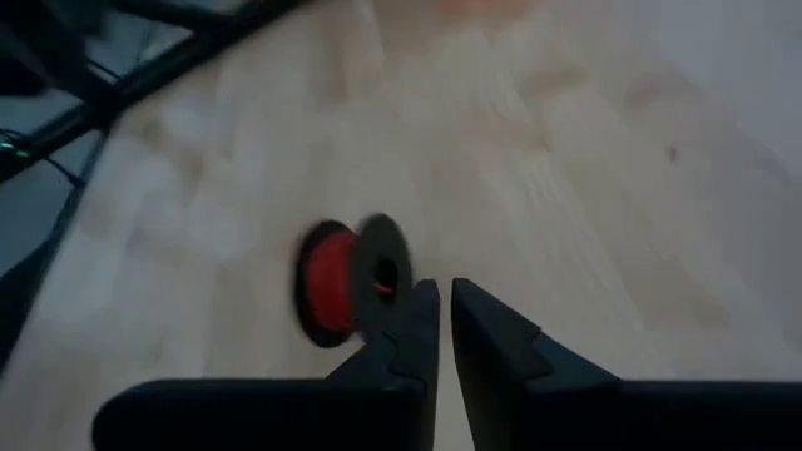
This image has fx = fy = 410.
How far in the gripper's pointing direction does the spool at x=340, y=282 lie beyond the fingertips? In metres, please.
0.070 m
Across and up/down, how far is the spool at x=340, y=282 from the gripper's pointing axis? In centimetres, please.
left 4.0 cm; down 3.3 cm
